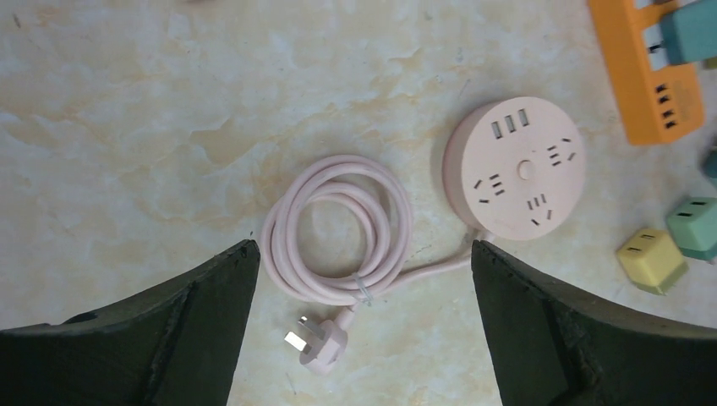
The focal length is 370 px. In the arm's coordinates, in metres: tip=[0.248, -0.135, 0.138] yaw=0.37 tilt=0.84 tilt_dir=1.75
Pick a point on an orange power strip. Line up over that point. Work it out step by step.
Orange power strip: at (655, 86)
Going straight down, the gripper lands at: (330, 220)
Offset right in the picture ~ 0.258 m
Offset up in the picture ~ 0.105 m
Picture right, in the arm's axes = (cos(yaw), sin(yaw)) = (cos(0.37), sin(0.37)) = (0.932, 0.362)
Picture up, in the arm's axes = (-sin(yaw), cos(yaw)) = (-0.362, 0.932)
Move = offset right * picture right + offset up * picture up = 0.258 * (0.932, 0.362) + 0.105 * (-0.362, 0.932) = (0.202, 0.191) m
Goal = tip + move = (0.248, -0.135) + (0.202, 0.191) = (0.450, 0.056) m
Length of the move = sqrt(0.202**2 + 0.191**2) = 0.278 m
Lined up before the move (within 0.02 m)? 0.278 >= 0.02, so no
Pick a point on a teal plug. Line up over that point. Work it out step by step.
Teal plug: at (693, 219)
Going straight down, the gripper lands at: (330, 220)
Offset right in the picture ~ 0.325 m
Offset up in the picture ~ -0.005 m
Picture right, in the arm's axes = (cos(yaw), sin(yaw)) = (cos(0.37), sin(0.37)) = (0.932, 0.362)
Picture up, in the arm's axes = (-sin(yaw), cos(yaw)) = (-0.362, 0.932)
Move = offset right * picture right + offset up * picture up = 0.325 * (0.932, 0.362) + (-0.005) * (-0.362, 0.932) = (0.305, 0.113) m
Goal = tip + move = (0.248, -0.135) + (0.305, 0.113) = (0.553, -0.022) m
Length of the move = sqrt(0.305**2 + 0.113**2) = 0.325 m
Lined up before the move (within 0.02 m)? 0.325 >= 0.02, so no
